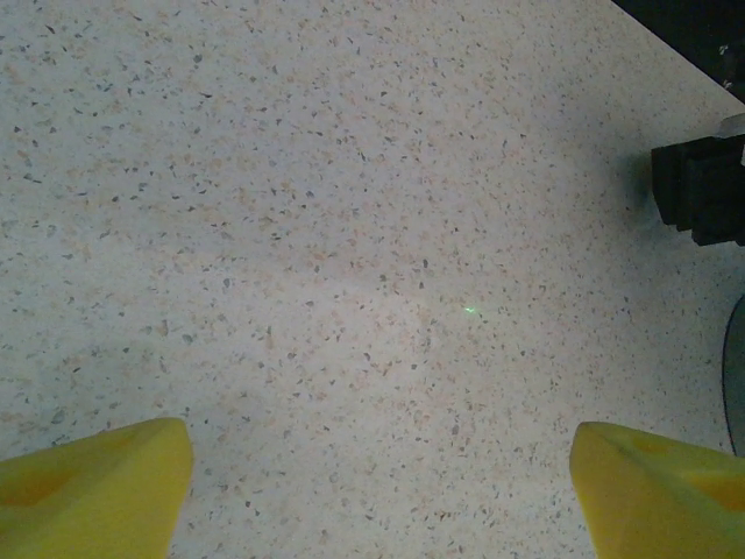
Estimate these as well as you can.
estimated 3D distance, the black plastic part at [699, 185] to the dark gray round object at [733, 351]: 17 centimeters
